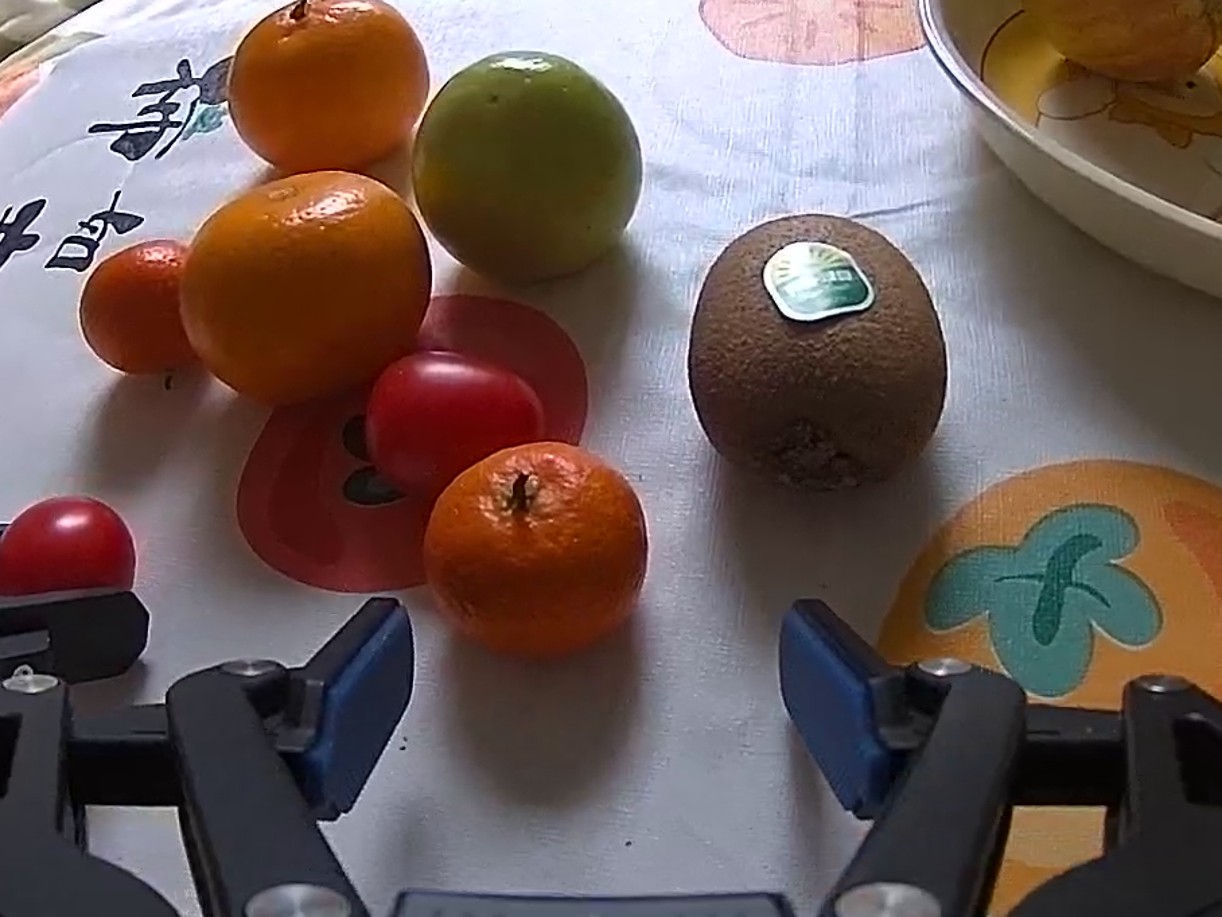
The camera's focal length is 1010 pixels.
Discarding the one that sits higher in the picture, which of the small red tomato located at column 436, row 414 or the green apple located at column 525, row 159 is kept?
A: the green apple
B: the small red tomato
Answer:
B
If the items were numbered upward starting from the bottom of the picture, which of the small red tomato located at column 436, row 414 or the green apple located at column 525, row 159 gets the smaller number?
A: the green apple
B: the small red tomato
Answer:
B
